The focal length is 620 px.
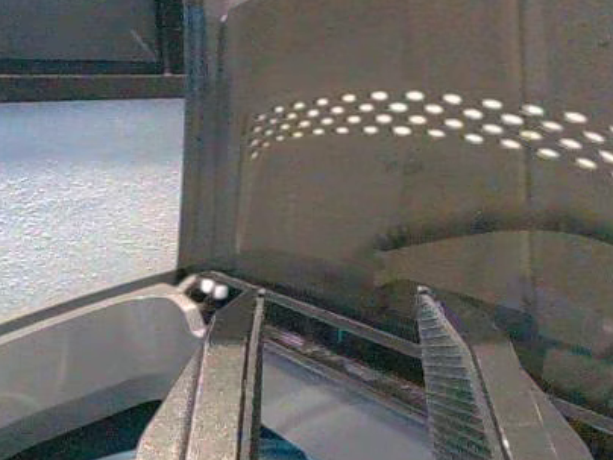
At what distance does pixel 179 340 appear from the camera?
45.9cm

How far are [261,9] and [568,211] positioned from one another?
0.797ft

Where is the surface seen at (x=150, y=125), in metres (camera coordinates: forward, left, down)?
(0.627, 0.163, -0.110)

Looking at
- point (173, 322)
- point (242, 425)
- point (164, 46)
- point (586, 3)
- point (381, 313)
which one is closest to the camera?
point (242, 425)

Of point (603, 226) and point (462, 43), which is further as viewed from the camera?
point (462, 43)

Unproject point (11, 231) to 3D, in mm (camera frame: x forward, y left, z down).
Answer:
(549, 273, 1)

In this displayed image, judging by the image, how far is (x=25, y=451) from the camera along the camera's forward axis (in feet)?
1.374

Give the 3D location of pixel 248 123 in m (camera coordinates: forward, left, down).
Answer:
(0.439, 0.043, -0.077)

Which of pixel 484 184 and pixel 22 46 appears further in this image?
pixel 22 46

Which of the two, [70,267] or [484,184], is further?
[70,267]

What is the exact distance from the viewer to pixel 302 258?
0.419 meters

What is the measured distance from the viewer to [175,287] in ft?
1.609

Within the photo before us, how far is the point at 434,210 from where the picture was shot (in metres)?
0.336

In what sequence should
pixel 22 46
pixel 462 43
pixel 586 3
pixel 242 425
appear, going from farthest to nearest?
pixel 22 46
pixel 462 43
pixel 586 3
pixel 242 425

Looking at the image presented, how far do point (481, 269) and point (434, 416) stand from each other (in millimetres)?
231

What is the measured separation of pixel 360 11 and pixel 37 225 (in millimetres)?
380

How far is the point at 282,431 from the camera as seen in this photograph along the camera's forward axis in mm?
423

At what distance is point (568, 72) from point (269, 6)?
209 millimetres

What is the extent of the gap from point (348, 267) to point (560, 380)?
0.143 metres

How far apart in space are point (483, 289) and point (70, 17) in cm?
47.1

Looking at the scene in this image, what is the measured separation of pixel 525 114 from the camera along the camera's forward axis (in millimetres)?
288

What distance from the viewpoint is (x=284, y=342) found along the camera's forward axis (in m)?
0.414

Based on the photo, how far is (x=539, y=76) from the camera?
0.279m
